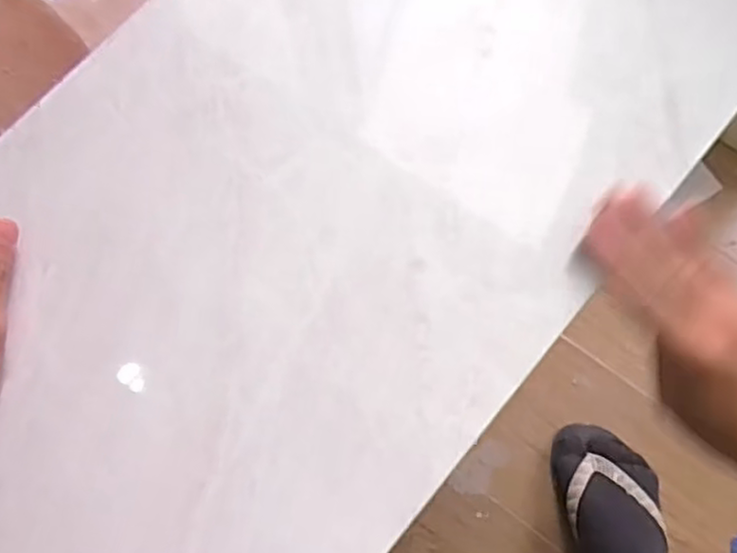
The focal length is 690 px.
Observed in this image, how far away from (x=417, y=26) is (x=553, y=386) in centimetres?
47.2

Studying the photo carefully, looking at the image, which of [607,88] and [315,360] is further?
[607,88]

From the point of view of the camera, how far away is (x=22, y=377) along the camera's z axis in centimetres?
39.0

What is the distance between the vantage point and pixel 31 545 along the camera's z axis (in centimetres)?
35.9

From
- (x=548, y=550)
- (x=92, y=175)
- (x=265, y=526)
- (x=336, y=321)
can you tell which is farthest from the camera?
(x=548, y=550)

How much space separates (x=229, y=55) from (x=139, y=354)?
196 millimetres

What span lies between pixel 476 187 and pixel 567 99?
81 mm

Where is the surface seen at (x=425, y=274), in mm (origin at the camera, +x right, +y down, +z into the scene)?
(33, 0, 394)

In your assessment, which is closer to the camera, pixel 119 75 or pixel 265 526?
pixel 265 526

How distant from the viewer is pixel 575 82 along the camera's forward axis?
428 mm

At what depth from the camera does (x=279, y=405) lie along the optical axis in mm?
374

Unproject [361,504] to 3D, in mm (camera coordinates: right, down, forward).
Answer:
(-3, 117, 348)

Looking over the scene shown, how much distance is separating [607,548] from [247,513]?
17.26 inches

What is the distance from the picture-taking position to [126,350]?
390 millimetres

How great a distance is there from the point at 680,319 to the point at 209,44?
12.88 inches

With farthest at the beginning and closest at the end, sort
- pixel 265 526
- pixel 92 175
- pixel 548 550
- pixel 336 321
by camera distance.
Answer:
pixel 548 550, pixel 92 175, pixel 336 321, pixel 265 526

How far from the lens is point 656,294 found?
1.201 ft

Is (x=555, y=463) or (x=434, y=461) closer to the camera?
(x=434, y=461)

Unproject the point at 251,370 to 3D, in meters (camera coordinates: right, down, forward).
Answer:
(-0.064, 0.053, 0.383)

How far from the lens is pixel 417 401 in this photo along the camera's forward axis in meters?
0.368

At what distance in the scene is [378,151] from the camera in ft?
1.387

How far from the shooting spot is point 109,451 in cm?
37.2

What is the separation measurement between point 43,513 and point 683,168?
403 millimetres
